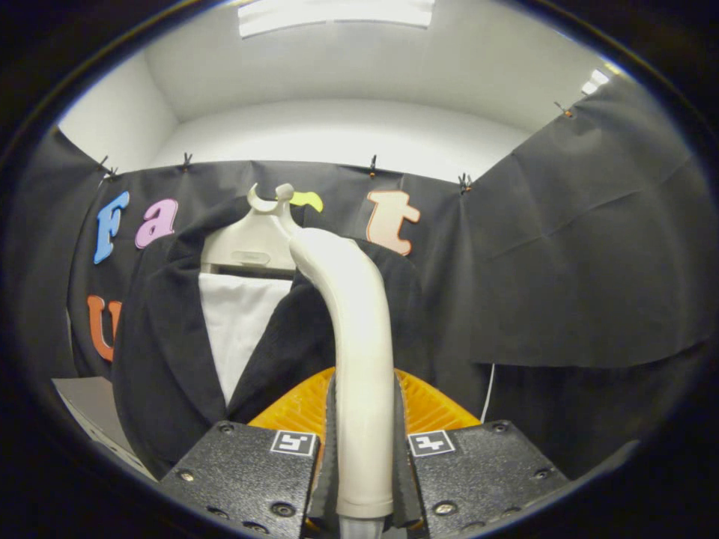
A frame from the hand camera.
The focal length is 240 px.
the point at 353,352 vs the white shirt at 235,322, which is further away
That would be the white shirt.
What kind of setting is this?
An indoor space enclosed by black fabric
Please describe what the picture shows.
A gripper holds a long, curved white object in front of a hanging dark garment, with colourful letters on black fabric behind it.
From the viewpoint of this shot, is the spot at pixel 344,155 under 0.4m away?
nope
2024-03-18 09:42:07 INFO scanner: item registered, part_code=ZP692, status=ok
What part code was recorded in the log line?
The recorded part code is ZP692.
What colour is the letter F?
The letter F is blue.
